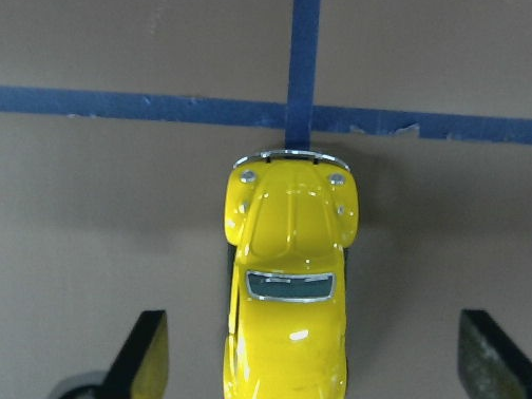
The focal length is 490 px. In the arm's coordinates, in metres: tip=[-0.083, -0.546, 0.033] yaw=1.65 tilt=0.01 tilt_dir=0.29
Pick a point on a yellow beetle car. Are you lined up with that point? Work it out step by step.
Yellow beetle car: at (291, 314)
Where the gripper would land: (310, 323)
Error right in the image ≈ -0.006 m
Error up in the image ≈ 0.003 m
Image right, in the arm's axes = (cos(yaw), sin(yaw)) = (cos(1.65), sin(1.65)) = (-0.079, 0.997)
Image up, in the arm's axes = (-sin(yaw), cos(yaw)) = (-0.997, -0.079)
Move = error right × image right + error up × image up = -0.006 × (-0.079, 0.997) + 0.003 × (-0.997, -0.079) = (-0.003, -0.006) m
Goal = tip + move = (-0.083, -0.546) + (-0.003, -0.006) = (-0.086, -0.552) m
Distance to move = √((-0.003)² + (-0.006)²) = 0.007 m
Lined up (within 0.02 m)? 0.007 < 0.02, so yes
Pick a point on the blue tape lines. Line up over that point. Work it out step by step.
Blue tape lines: at (307, 8)
Where the gripper would land: (310, 323)
Error right in the image ≈ 0.002 m
Error up in the image ≈ 0.105 m
Image right, in the arm's axes = (cos(yaw), sin(yaw)) = (cos(1.65), sin(1.65)) = (-0.079, 0.997)
Image up, in the arm's axes = (-sin(yaw), cos(yaw)) = (-0.997, -0.079)
Move = error right × image right + error up × image up = 0.002 × (-0.079, 0.997) + 0.105 × (-0.997, -0.079) = (-0.105, -0.006) m
Goal = tip + move = (-0.083, -0.546) + (-0.105, -0.006) = (-0.188, -0.552) m
Distance to move = √((-0.105)² + (-0.006)²) = 0.105 m
Lined up before moving (within 0.02 m)? 0.105 ≥ 0.02, so no
